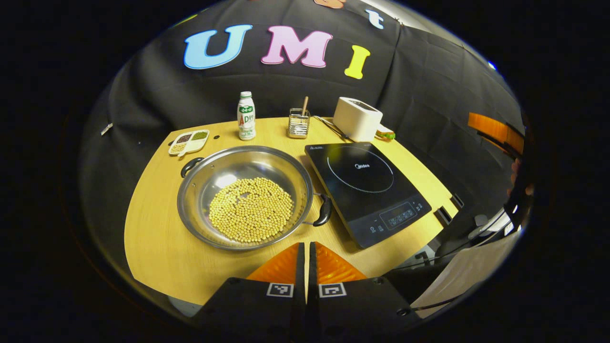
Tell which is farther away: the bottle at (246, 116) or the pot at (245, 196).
bottle

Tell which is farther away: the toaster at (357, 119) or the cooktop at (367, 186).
toaster

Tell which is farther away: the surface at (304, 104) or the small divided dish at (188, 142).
surface at (304, 104)

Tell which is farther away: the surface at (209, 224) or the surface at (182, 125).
surface at (182, 125)

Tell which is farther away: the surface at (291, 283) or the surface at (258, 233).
surface at (258, 233)

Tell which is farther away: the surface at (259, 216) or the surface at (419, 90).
surface at (419, 90)

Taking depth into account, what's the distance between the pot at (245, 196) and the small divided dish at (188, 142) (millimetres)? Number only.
385

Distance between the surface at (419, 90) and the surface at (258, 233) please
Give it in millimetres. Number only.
1349

